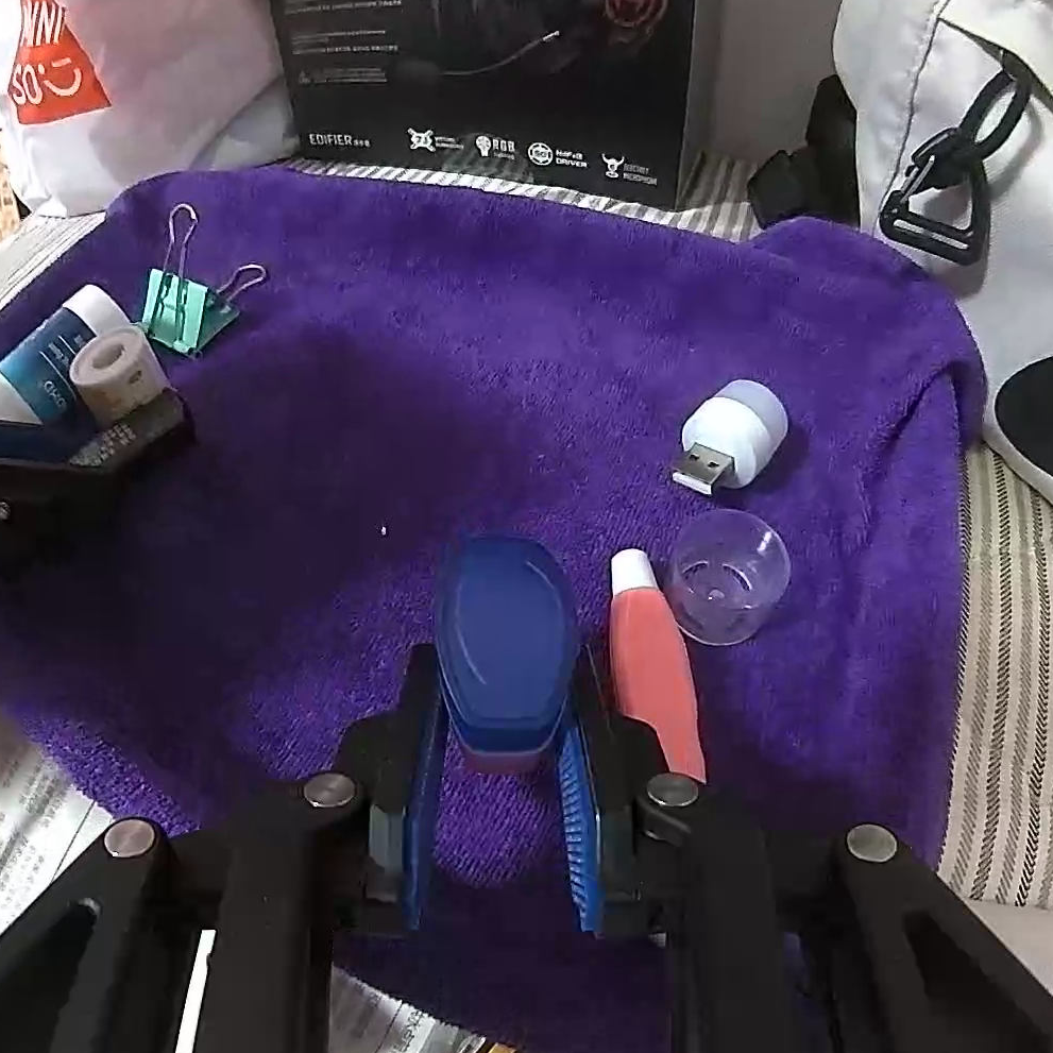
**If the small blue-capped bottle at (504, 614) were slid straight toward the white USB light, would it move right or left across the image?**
right

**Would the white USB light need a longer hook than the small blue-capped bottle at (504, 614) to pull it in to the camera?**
yes

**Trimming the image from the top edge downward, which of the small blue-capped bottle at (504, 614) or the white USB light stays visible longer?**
the small blue-capped bottle

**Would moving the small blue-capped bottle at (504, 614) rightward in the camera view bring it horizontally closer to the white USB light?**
yes

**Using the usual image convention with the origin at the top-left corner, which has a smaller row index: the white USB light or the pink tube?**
the white USB light

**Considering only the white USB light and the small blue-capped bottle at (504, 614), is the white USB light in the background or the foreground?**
the background

